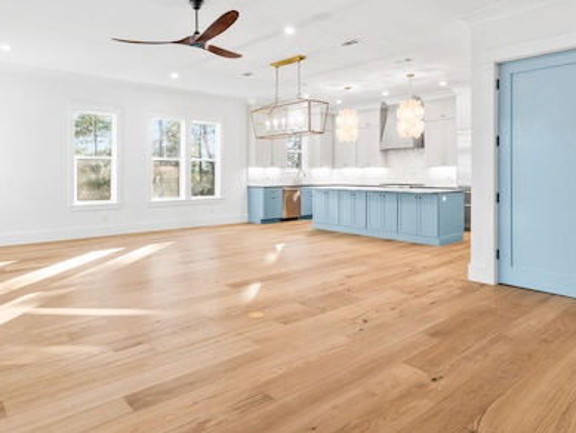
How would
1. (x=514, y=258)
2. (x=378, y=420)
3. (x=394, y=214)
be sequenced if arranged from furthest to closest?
(x=394, y=214) → (x=514, y=258) → (x=378, y=420)

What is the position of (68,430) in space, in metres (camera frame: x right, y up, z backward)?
(-1.00, -0.97, -2.00)

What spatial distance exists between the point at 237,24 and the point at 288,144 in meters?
6.01

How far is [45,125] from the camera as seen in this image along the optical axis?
6911 millimetres

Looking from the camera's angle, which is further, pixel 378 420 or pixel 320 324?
pixel 320 324

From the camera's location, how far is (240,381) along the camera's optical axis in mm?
2476

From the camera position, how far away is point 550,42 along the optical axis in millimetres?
3920

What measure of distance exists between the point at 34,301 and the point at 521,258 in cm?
463

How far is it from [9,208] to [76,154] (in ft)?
4.44

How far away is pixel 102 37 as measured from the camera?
5.09 meters

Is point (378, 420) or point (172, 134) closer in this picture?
point (378, 420)

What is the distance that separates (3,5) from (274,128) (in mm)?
4276

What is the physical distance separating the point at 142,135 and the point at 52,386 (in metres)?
6.32

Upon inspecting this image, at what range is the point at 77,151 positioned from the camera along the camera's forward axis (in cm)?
739

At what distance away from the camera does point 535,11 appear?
13.2 ft

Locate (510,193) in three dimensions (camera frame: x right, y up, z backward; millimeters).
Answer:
(2211, 242, -4389)

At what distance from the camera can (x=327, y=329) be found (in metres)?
3.25

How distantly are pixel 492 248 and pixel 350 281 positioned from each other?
147 cm

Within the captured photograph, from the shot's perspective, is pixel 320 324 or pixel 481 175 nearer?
pixel 320 324

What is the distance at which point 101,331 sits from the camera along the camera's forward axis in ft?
10.5

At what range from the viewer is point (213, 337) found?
3.11 m

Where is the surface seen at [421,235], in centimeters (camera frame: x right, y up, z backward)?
(210, -27, -695)

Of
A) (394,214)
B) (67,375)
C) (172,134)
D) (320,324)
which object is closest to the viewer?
(67,375)
